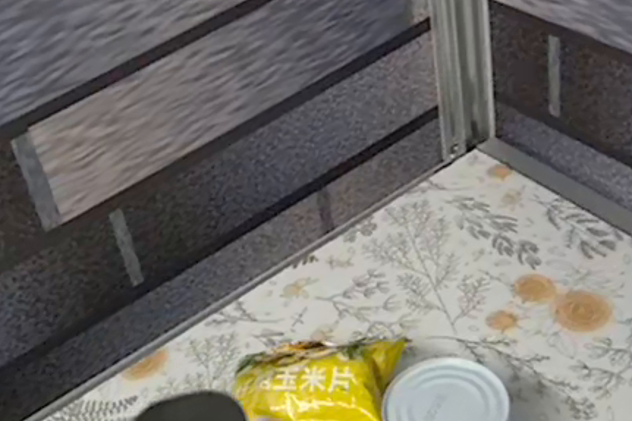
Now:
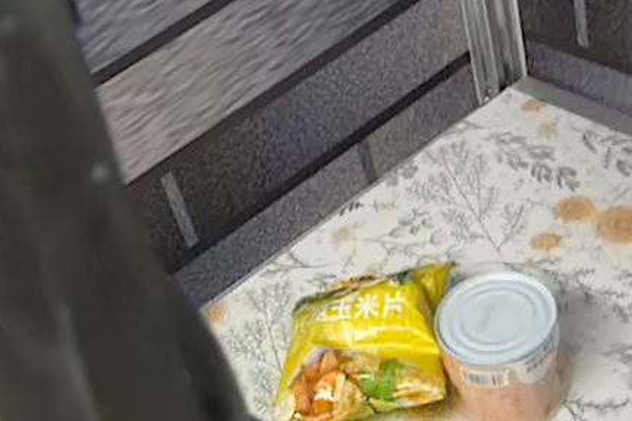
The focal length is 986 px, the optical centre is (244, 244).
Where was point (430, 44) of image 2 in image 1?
[399, 96]
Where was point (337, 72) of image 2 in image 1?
[302, 118]
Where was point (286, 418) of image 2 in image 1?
out of view
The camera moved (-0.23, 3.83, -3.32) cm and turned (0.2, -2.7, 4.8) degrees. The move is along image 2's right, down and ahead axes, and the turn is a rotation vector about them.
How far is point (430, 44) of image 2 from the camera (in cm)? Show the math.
In image 1: (399, 96)
Lens distortion: small, but non-square pixels can throw off triangulation
Depth by eye ≈ 91.5 cm
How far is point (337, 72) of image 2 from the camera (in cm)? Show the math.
In image 1: (302, 118)
Lens distortion: small, but non-square pixels can throw off triangulation
Depth by eye ≈ 86.6 cm
